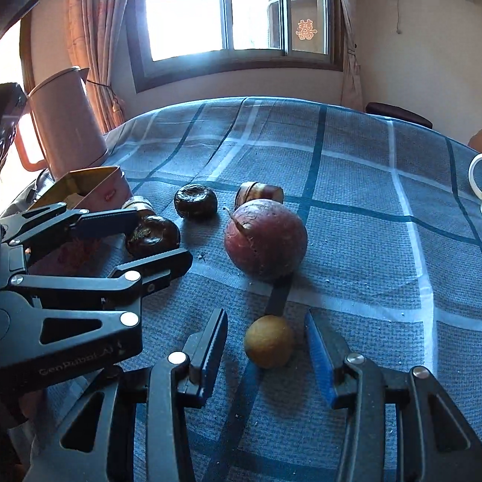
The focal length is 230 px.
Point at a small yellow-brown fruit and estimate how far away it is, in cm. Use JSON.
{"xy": [268, 342], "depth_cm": 9.8}
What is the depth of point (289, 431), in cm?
8.8
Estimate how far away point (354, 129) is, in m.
0.266
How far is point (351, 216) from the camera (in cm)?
19.1
